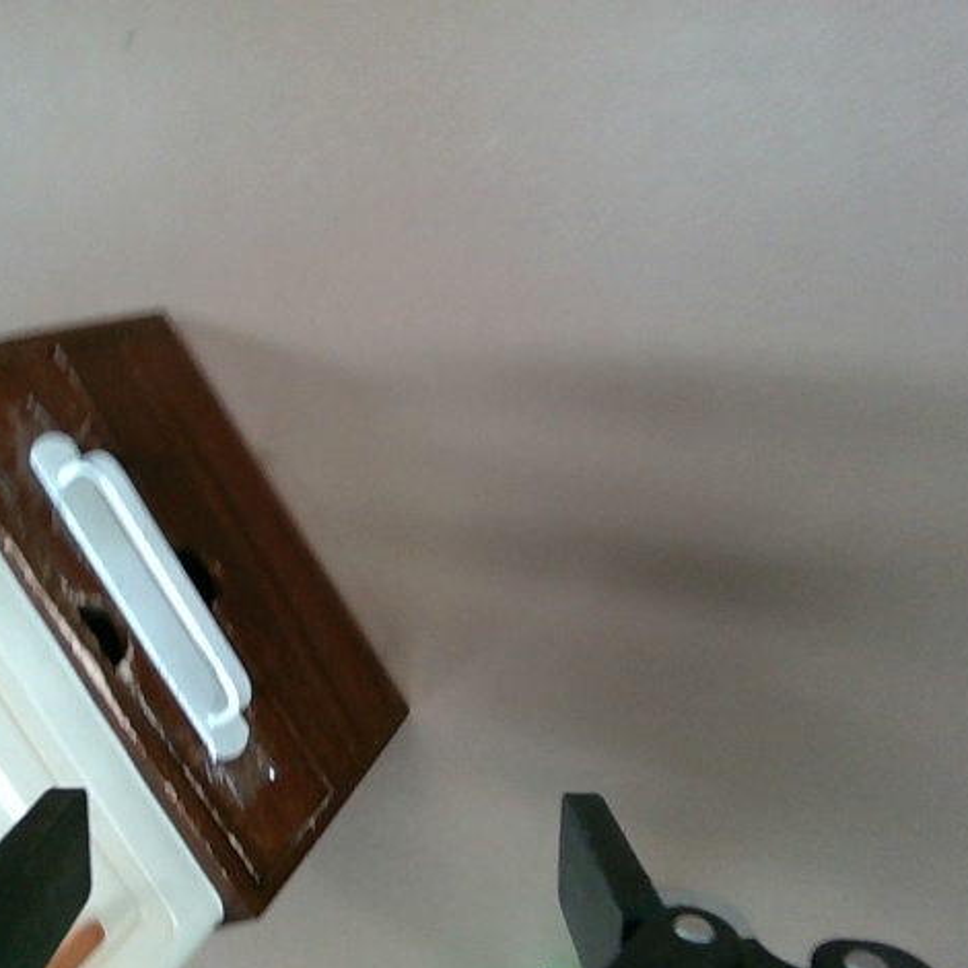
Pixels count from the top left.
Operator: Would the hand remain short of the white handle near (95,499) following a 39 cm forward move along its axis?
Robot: No
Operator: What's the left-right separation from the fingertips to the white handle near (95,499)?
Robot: Left 14.3 cm
